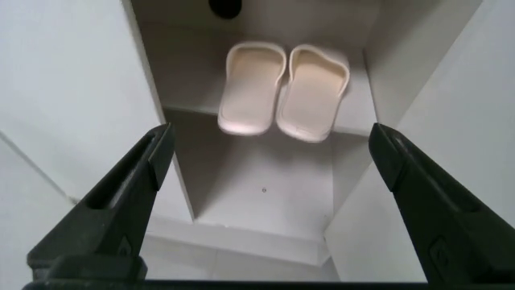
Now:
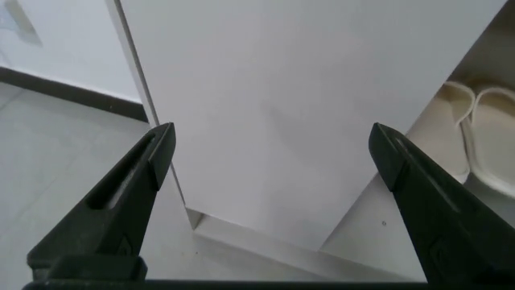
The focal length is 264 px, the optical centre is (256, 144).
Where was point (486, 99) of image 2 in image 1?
[296, 56]
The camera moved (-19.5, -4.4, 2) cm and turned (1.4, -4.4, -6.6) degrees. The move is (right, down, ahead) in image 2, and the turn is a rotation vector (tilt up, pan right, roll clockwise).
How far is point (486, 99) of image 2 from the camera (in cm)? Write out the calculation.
Same point in image 1: (296, 56)
Lens distortion: small
Corrected for the turn = (296, 56) rotated by (-1.4, 4.4, 6.6) degrees = (326, 68)
Parallax in x = 326 − 486 = -160 px
Pixels from centre = 326 − 256 = 70 px
Depth = (focal length × move right − pixels from centre × move ahead) / parallax = (264 × (-19.5) − 70 × 2) / (-160) = (-5148 − 140) / (-160) = -5288 / (-160) = 33.0 cm
